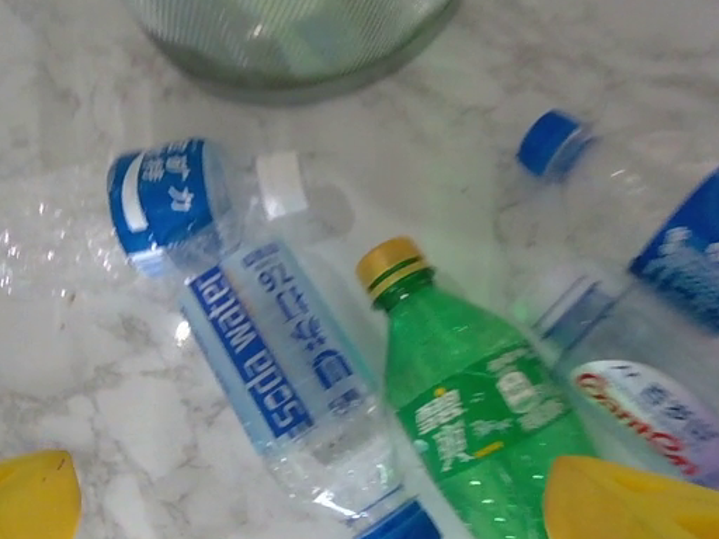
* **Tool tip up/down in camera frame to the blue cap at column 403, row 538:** down
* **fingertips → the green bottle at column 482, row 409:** 4.6 inches
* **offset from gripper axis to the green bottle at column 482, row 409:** right 2.3 inches / down 2.1 inches
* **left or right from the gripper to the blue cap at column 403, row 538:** right
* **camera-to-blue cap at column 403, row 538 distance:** 8.0 inches
